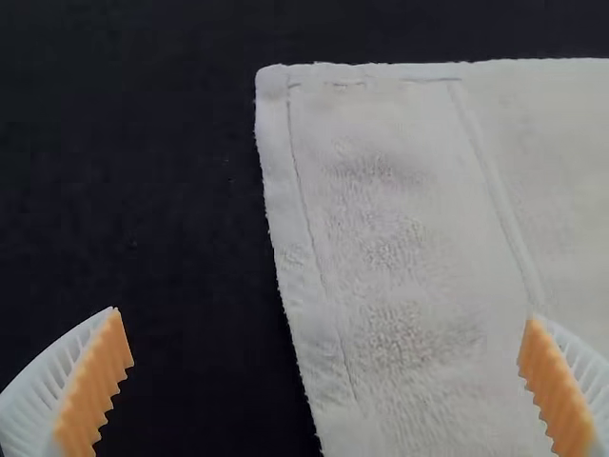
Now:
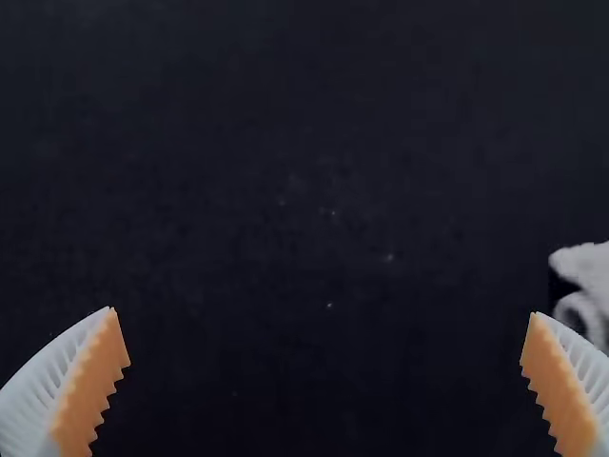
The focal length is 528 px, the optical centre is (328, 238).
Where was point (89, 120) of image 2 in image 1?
[46, 163]
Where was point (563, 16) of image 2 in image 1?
out of view
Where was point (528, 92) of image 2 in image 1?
out of view
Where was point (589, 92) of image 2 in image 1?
out of view
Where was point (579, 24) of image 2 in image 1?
out of view
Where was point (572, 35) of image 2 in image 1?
out of view
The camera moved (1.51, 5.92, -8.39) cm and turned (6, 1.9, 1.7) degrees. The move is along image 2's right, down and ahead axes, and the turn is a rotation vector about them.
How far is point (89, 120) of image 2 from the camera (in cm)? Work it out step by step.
Same point in image 1: (46, 163)
Lens distortion: too large to triangulate
Depth by eye ≈ 26.4 cm
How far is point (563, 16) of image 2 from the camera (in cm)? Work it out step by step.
Same point in image 1: out of view, so can't triangulate
Depth by eye ≈ 37.2 cm
